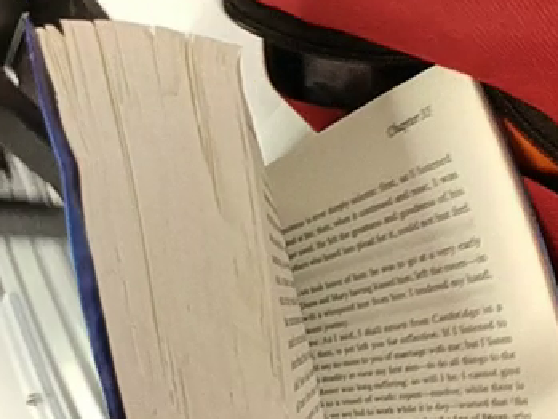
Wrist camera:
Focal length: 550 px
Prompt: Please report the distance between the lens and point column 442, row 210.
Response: I'd estimate 0.143 m.

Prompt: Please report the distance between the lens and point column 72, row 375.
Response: I'd estimate 0.300 m.

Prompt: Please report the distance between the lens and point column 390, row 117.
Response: I'd estimate 0.152 m.

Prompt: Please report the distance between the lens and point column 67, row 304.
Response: I'd estimate 0.312 m.

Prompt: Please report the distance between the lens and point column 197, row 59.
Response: I'd estimate 0.109 m.

